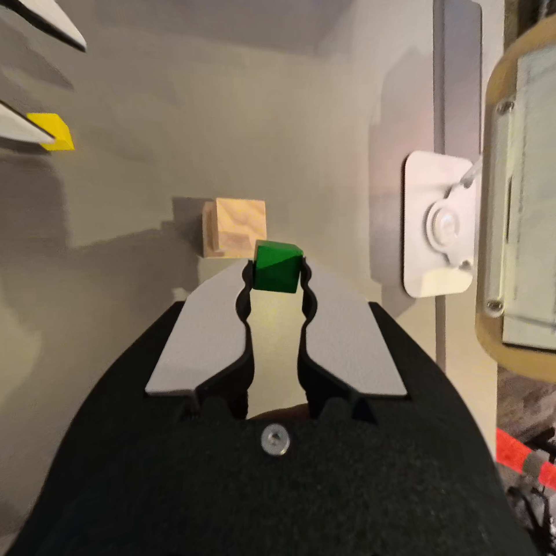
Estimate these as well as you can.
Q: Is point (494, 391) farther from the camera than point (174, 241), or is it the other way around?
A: Point (494, 391).
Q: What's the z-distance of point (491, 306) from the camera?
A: 0.245 meters.
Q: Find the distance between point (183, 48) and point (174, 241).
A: 0.197 meters.
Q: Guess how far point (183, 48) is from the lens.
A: 0.239 meters.
